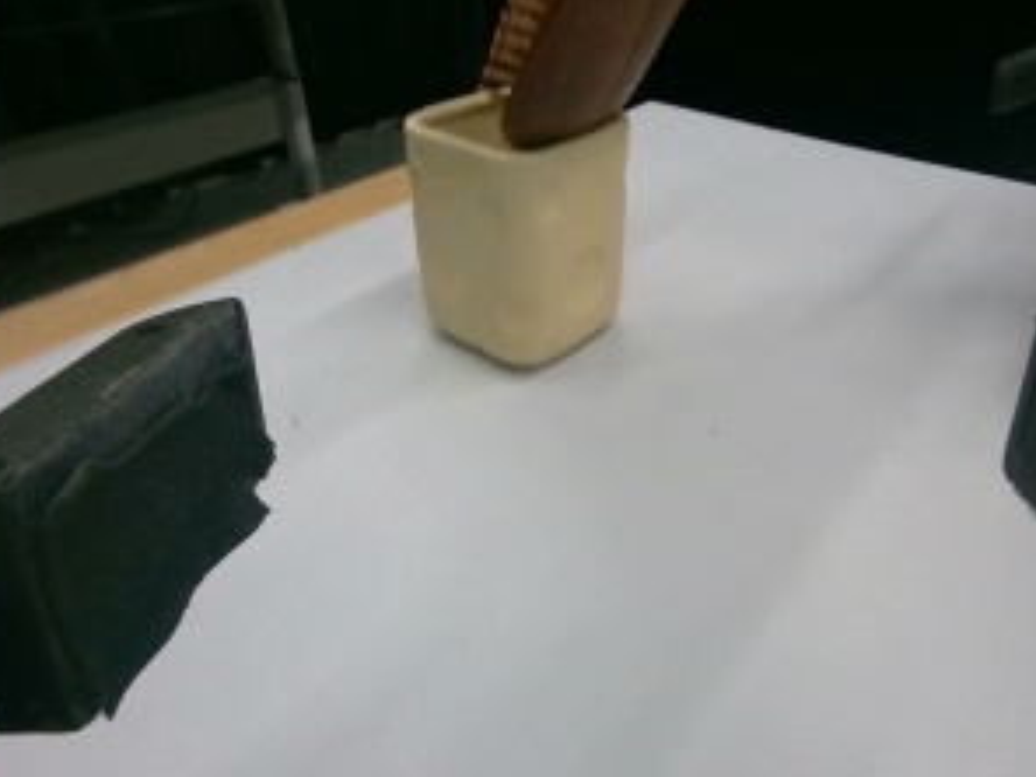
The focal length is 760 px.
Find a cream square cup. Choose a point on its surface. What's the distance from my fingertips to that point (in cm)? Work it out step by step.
Where the fingertips would meet: at (614, 324), depth ≈ 10.8 cm
Cream square cup: at (523, 208), depth ≈ 31.4 cm
Ahead = object depth − fingertip depth = 31.4 − 10.8 = 20.6 cm
Right of the fingertips ≈ -2.9 cm
Down from the fingertips ≈ -5.7 cm
Total distance = √(ahead² + right² + down²) = √(20.6² + (-2.9)² + (-5.7)²) = 21.6 cm
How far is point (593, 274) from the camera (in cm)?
36.3
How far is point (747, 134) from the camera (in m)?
0.661
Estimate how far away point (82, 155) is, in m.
1.514
